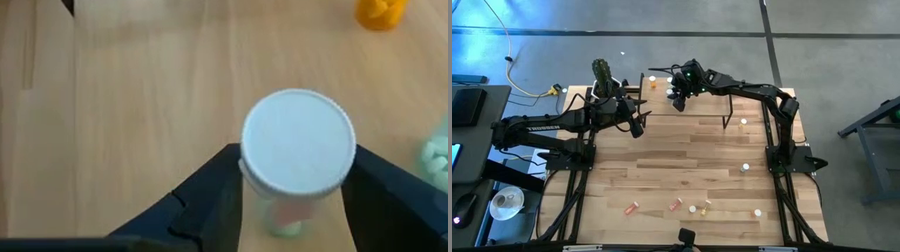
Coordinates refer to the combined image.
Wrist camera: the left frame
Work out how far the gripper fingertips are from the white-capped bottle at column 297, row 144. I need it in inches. approx 0.9 inches
